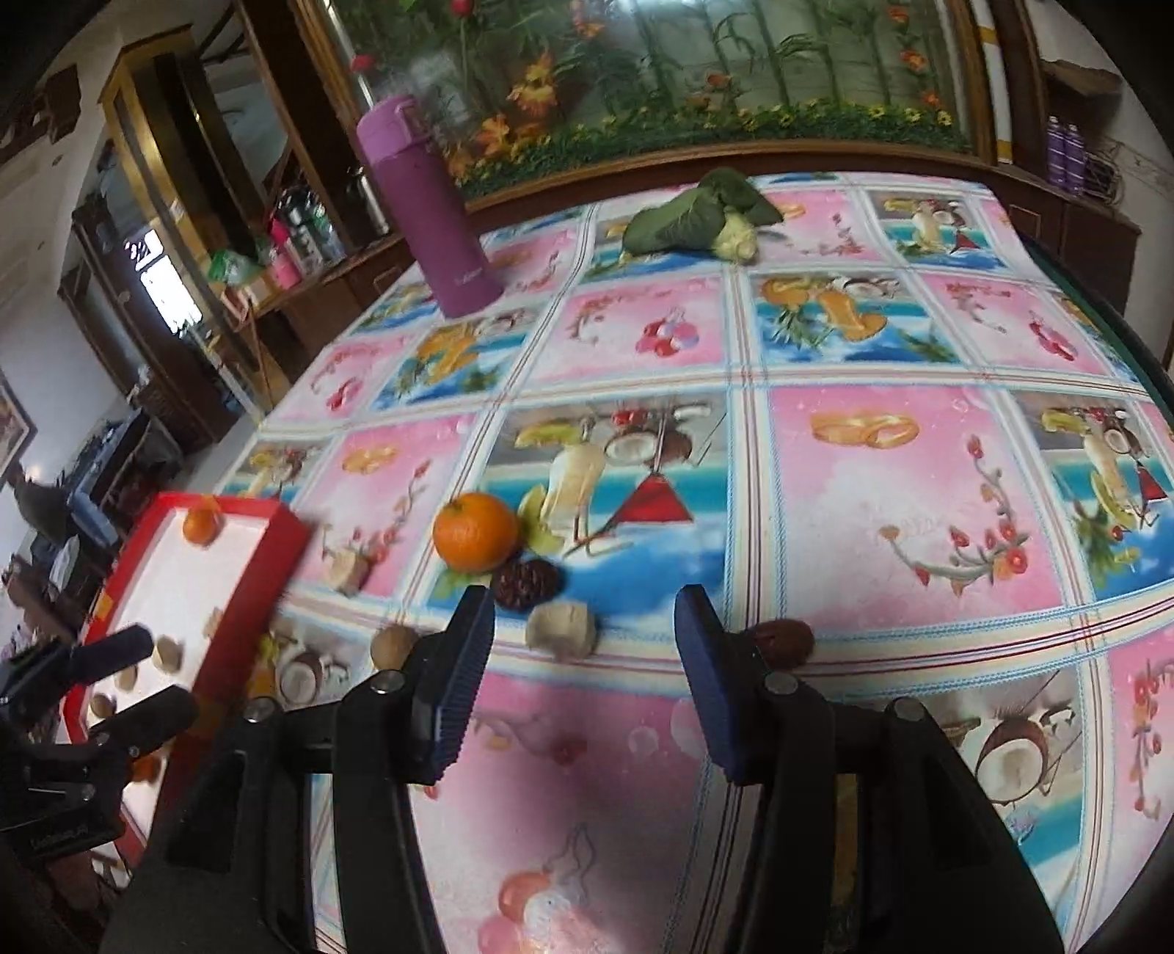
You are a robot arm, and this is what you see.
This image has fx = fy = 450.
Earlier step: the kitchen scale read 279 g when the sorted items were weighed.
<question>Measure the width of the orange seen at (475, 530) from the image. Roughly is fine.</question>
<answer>Approximately 4 cm.</answer>
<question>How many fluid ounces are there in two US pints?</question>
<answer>There are 32 US fluid ounces in two US pints.</answer>
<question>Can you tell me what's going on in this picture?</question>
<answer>Open gripper jaws reach over a table with a colourful patterned cloth, where an orange fruit, some small brown and beige items, a leafy green vegetable and a tall flask are laid out near a red-edged box.</answer>
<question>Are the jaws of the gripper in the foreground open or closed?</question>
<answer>The gripper's jaws are open.</answer>
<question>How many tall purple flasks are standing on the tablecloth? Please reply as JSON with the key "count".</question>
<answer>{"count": 1}</answer>
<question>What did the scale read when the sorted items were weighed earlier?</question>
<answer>The scale read 279 g.</answer>
